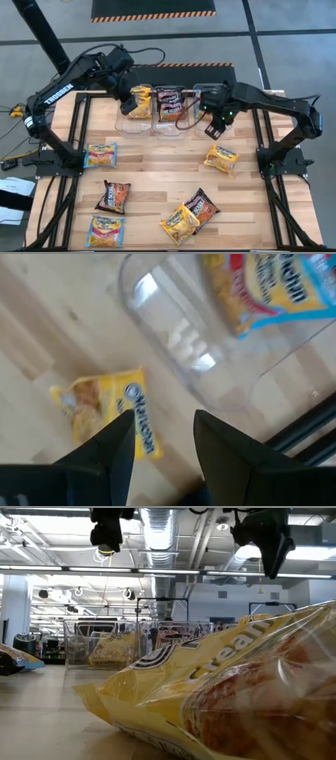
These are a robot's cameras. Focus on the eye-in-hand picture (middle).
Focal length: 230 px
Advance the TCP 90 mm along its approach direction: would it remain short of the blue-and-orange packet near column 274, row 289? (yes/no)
yes
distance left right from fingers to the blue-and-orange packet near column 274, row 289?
Estimate: 4.6 in to the right.
